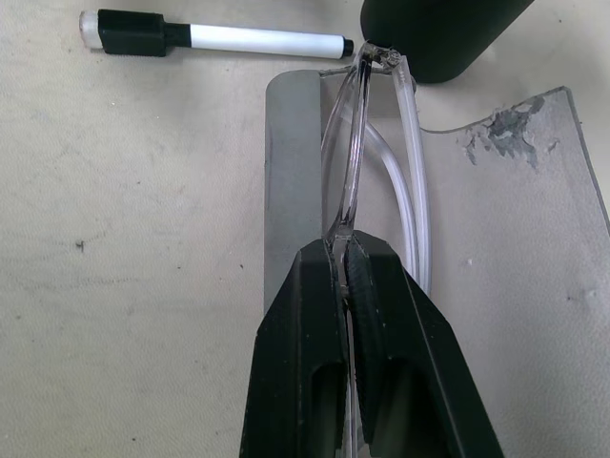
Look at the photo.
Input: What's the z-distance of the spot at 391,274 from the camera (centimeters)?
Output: About 7.2 cm.
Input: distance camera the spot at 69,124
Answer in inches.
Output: Depth: 5.6 in.
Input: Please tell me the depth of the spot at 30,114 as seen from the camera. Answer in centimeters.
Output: Somewhere near 14.1 cm.
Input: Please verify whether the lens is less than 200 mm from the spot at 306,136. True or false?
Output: True
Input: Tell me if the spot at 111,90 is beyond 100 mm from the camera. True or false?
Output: True
